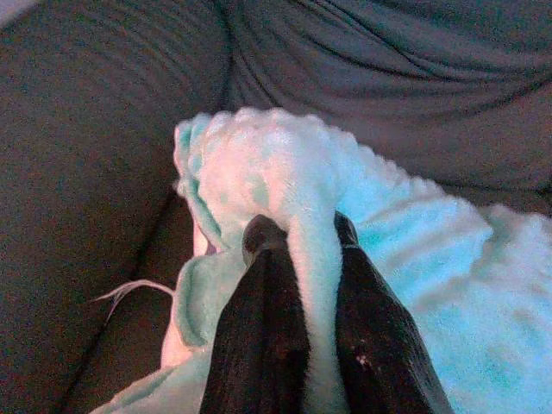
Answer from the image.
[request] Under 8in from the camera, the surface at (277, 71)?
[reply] no
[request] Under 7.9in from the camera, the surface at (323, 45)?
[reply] no
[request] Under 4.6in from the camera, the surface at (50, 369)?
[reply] no
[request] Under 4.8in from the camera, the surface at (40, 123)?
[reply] no
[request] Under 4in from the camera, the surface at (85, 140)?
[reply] no
